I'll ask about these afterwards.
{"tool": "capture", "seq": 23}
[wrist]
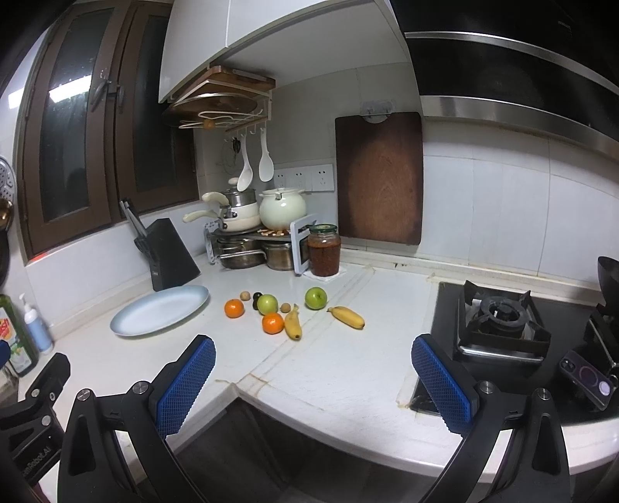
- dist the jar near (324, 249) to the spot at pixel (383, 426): 19.6 inches.
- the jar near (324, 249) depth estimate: 26.7 inches.
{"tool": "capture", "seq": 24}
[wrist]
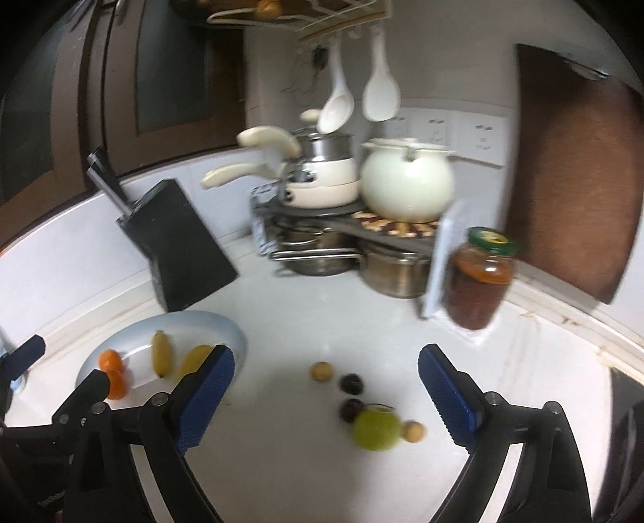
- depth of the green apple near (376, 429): 7.6 inches.
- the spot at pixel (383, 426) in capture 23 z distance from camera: 10.2 inches.
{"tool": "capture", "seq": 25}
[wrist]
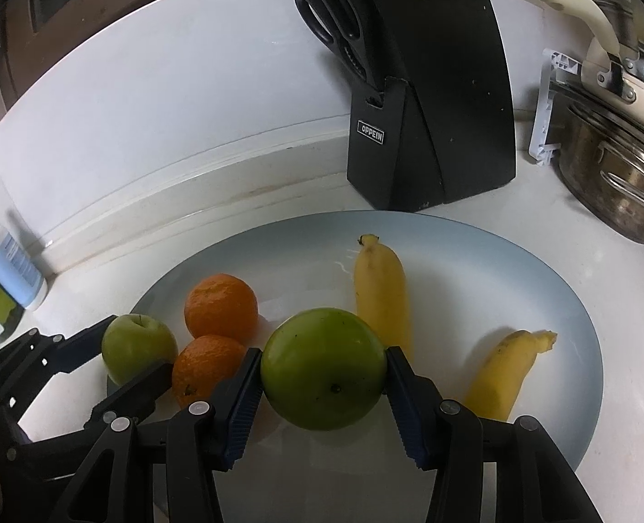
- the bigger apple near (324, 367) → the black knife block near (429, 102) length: 7.2 inches.
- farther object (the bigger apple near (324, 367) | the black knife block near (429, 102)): The black knife block.
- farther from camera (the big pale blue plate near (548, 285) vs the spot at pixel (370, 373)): The big pale blue plate near (548, 285).
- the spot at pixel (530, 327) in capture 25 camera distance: 5.4 inches.
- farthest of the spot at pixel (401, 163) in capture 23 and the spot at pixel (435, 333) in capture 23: The spot at pixel (401, 163) in capture 23.
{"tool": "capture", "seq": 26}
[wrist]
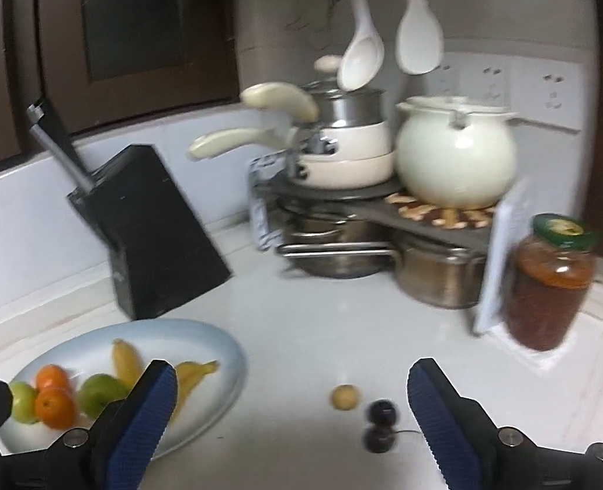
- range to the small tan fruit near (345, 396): 12.3 inches.
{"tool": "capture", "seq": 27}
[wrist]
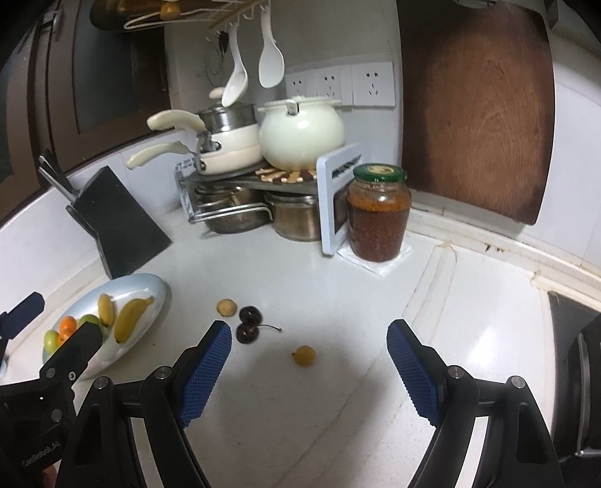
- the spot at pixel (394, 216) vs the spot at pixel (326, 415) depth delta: 5.5 inches.
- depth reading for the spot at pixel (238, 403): 8.1 inches.
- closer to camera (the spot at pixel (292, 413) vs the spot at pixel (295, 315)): The spot at pixel (292, 413).
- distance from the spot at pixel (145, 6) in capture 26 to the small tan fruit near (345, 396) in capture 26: 25.7 inches.
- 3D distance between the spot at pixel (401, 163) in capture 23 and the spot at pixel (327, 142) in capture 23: 10.1 inches.
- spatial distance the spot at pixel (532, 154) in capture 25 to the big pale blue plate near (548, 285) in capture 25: 9.8 inches.
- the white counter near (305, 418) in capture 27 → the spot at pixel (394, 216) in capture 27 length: 11.1 inches.
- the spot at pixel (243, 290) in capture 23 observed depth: 26.5 inches.
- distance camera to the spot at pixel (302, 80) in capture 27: 17.5 inches.
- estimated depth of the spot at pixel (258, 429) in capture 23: 17.7 inches.
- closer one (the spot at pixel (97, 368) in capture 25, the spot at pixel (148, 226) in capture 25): The spot at pixel (97, 368) in capture 25.
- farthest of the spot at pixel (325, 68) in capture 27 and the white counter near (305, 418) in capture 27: The spot at pixel (325, 68) in capture 27.
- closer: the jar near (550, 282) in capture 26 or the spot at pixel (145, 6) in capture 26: The jar near (550, 282) in capture 26.
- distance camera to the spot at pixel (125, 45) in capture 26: 19.0 inches.
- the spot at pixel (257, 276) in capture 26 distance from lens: 22.1 inches.
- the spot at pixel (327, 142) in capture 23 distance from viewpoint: 27.7 inches.
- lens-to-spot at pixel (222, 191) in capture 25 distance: 11.3 inches.
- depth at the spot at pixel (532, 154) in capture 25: 11.0 inches.
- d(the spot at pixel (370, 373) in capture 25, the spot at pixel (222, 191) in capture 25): 10.2 inches.
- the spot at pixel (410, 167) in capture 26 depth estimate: 16.7 inches.
